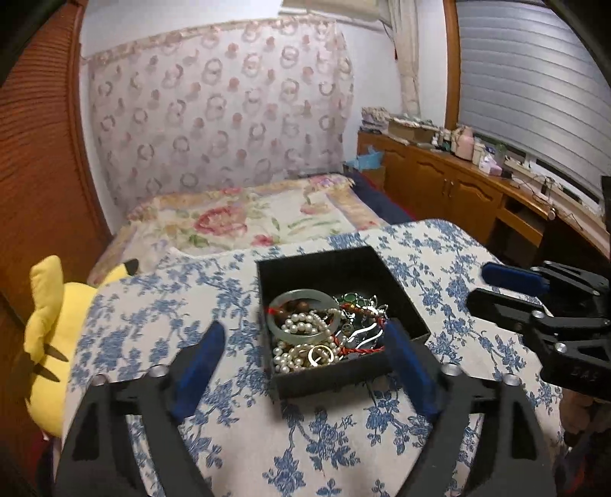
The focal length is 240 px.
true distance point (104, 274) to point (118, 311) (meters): 0.63
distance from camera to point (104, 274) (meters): 0.64
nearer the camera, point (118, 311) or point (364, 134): point (118, 311)
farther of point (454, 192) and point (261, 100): point (261, 100)
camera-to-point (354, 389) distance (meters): 0.18
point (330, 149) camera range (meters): 2.01
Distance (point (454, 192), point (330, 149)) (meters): 1.22
